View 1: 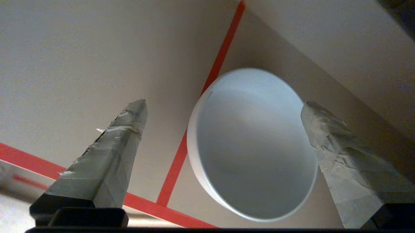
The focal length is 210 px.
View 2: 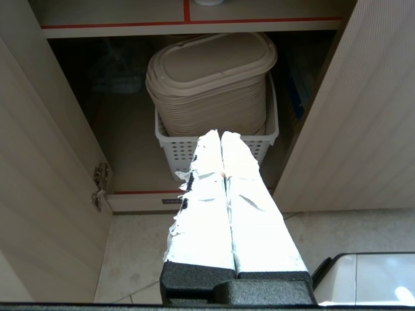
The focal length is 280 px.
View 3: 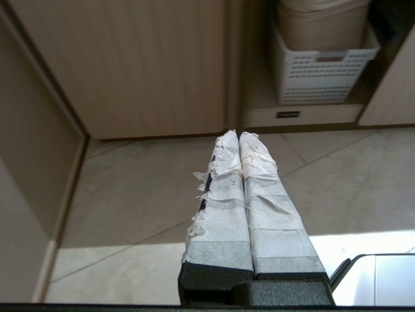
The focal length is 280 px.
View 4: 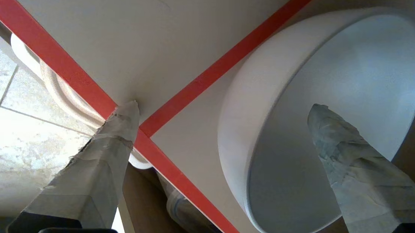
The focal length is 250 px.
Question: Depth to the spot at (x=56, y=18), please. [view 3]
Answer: 22.3 in

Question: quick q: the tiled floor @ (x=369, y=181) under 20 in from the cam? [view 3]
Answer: No

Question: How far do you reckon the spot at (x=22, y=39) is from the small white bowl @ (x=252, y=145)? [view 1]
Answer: 8.0 in

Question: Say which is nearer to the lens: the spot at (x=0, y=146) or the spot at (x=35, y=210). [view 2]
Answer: The spot at (x=0, y=146)

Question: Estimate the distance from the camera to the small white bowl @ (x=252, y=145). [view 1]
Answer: 7.7 in

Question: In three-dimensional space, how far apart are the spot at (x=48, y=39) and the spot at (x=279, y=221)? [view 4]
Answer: 5.6 in

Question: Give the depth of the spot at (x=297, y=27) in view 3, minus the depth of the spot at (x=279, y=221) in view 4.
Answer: 23.0 in

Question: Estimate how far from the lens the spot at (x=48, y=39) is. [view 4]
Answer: 4.0 in

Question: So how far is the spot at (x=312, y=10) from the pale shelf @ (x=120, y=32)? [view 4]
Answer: 4.5 in

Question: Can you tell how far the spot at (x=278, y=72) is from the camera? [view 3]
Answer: 33.7 in

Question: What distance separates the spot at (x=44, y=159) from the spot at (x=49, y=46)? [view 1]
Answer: 3.4 in

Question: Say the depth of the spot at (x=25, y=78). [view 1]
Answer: 5.9 in

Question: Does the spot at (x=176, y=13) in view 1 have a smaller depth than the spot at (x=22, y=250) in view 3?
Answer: Yes

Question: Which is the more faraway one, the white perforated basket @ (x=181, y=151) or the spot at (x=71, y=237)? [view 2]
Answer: The white perforated basket @ (x=181, y=151)

